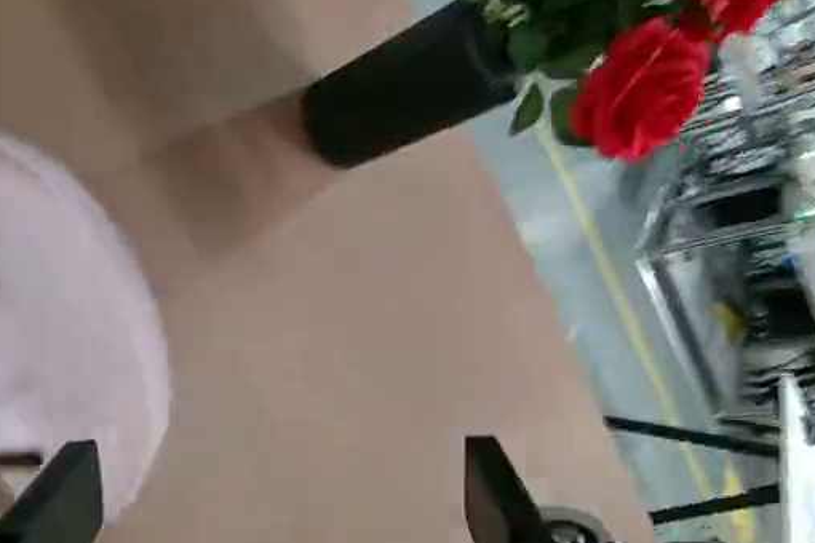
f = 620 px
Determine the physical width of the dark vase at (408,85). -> About 90 millimetres across.
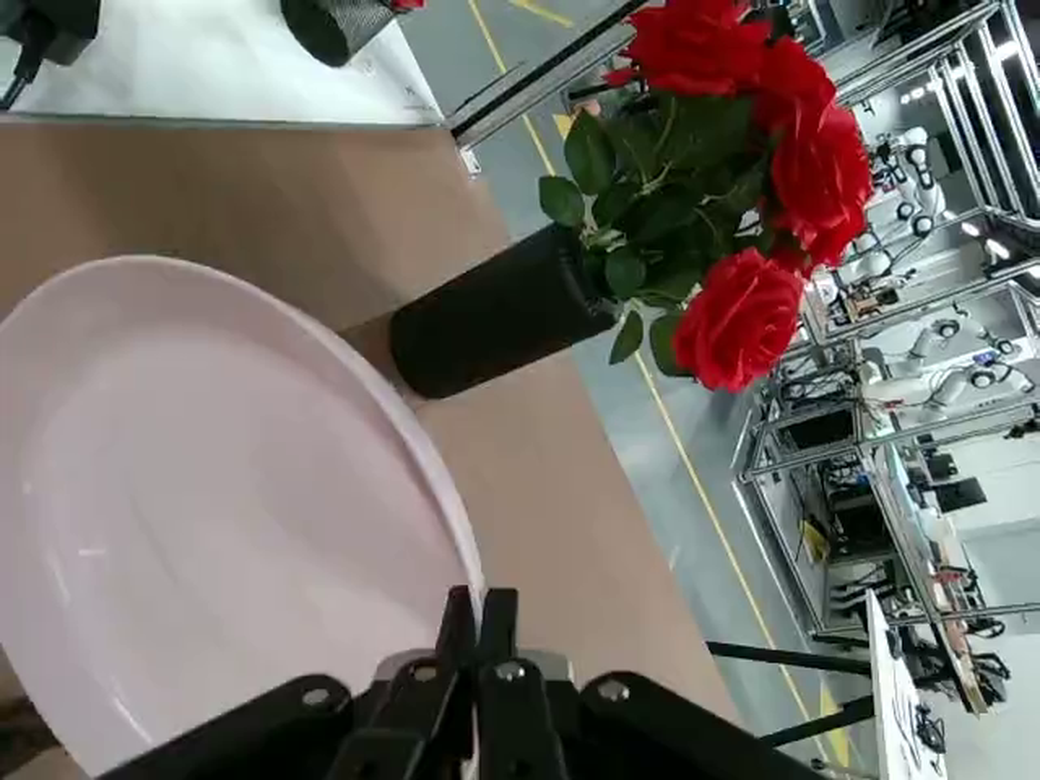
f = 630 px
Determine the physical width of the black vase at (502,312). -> About 91 millimetres across.
